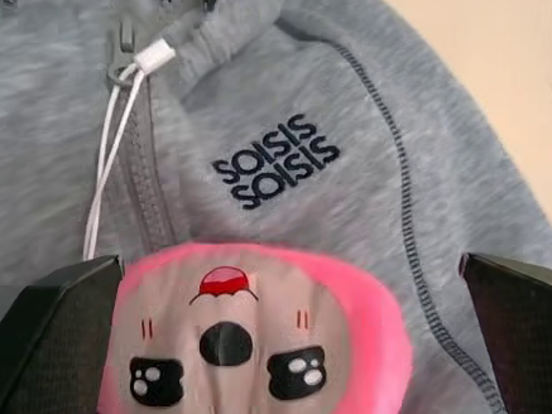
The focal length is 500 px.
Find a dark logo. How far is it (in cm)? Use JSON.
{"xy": [272, 167], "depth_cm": 15.4}
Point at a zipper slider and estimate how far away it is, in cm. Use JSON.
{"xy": [123, 48], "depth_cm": 14.7}
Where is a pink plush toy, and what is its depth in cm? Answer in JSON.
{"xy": [258, 366], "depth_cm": 10.7}
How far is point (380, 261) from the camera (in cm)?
15.1
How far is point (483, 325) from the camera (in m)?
0.10
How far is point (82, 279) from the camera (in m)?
0.08
